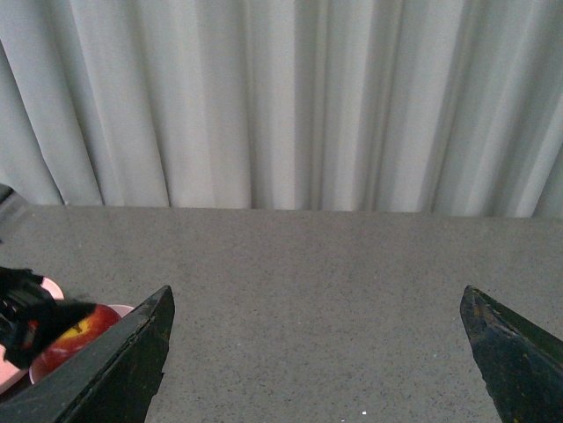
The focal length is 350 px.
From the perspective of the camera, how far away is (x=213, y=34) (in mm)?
562

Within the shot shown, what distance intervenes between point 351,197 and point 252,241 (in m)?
0.24

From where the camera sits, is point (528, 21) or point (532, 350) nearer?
point (532, 350)

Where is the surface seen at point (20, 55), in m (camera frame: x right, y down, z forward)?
(-0.429, -0.264, 0.571)

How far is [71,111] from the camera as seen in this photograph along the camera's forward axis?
2.118 feet

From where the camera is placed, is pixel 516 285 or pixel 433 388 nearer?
pixel 433 388

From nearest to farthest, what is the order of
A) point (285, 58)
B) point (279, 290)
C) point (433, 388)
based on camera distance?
point (433, 388), point (279, 290), point (285, 58)

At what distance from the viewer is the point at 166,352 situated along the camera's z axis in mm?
93

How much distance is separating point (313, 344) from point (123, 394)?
394 mm

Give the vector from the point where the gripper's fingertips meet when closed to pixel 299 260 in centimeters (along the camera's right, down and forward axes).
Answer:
(2.2, 5.2, 48.8)

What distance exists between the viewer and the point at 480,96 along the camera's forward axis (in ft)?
2.08

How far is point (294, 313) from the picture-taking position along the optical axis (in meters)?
0.49

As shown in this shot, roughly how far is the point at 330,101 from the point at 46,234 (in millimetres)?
593

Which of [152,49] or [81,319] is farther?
[152,49]

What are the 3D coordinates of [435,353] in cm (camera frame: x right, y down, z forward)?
(18.9, 17.0, 42.9)

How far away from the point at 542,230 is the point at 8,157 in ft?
3.46

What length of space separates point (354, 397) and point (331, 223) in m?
0.36

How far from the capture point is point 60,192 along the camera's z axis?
72.8cm

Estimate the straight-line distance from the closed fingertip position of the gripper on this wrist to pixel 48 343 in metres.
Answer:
0.30

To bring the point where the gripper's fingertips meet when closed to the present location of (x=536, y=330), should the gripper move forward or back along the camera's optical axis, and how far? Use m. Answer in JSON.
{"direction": "back", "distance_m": 0.021}

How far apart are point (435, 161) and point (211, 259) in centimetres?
47.8

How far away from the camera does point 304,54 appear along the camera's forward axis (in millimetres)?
599

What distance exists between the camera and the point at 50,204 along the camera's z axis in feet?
2.46

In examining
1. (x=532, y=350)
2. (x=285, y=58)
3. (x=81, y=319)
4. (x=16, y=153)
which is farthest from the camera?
(x=16, y=153)

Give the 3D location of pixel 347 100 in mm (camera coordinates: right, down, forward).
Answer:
(121, -211, 639)

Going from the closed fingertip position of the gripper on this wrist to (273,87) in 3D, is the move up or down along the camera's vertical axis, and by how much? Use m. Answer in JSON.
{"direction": "up", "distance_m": 0.252}

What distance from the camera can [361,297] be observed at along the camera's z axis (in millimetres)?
512
